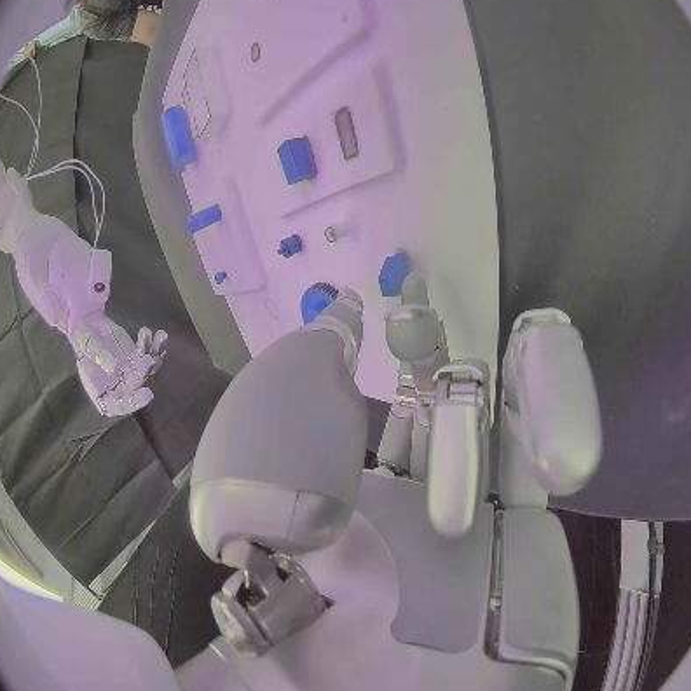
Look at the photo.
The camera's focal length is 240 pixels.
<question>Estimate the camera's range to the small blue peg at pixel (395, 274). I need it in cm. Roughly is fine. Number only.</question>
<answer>13</answer>
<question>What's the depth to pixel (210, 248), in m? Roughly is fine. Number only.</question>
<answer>0.29</answer>
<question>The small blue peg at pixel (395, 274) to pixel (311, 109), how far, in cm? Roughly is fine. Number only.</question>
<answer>10</answer>
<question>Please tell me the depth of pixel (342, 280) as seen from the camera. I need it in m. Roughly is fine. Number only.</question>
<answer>0.18</answer>
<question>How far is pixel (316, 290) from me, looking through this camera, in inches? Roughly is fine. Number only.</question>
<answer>8</answer>
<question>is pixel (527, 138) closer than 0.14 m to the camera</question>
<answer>Yes.</answer>
